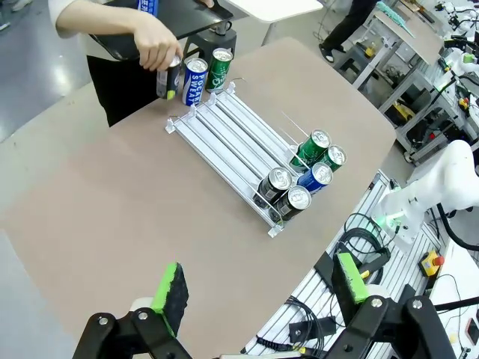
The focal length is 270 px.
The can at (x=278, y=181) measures 49 mm across.
